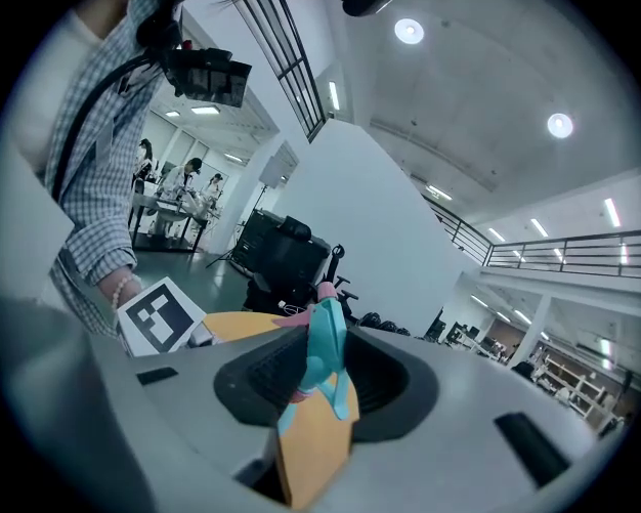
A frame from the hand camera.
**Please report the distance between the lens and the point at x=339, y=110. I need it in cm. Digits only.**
361.3

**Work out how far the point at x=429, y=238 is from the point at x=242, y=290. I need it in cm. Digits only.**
307.4

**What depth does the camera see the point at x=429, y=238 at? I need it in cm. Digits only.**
232.9

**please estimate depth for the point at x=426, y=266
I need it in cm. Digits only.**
234.9

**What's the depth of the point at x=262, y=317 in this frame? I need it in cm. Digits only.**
56.6

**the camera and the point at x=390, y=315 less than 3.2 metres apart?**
yes

